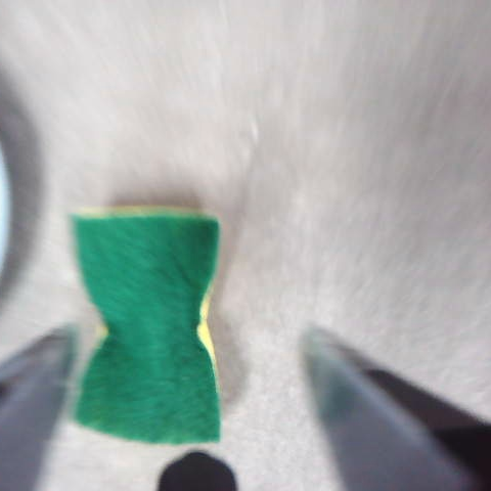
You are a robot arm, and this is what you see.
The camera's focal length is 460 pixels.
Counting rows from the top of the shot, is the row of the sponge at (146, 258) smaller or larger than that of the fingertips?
The row number is smaller for the sponge at (146, 258).
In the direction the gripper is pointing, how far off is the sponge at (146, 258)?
The sponge at (146, 258) lies ahead of the gripper tips, along the gripper axis, by 2.6 inches.
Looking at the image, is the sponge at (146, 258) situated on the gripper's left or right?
To grasp the sponge at (146, 258), the jaws have to slide left.
